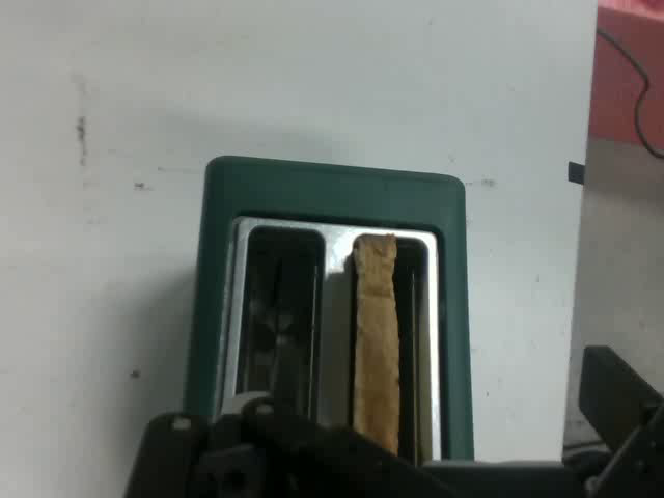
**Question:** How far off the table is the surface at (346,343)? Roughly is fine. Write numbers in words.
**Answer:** Sixteen centimetres

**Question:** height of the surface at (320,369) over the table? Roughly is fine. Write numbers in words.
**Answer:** Sixteen centimetres

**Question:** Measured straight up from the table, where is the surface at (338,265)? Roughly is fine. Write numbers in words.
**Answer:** Seventeen centimetres

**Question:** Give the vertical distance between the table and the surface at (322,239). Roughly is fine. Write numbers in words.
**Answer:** Seventeen centimetres

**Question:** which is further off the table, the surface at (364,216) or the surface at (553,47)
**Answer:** The surface at (364,216)

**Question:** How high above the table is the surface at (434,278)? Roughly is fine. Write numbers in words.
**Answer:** Sixteen centimetres

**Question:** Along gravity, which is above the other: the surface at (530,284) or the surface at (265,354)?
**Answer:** The surface at (265,354)

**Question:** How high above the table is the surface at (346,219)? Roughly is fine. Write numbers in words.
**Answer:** Seventeen centimetres

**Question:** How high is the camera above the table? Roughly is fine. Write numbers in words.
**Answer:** Forty-four centimetres

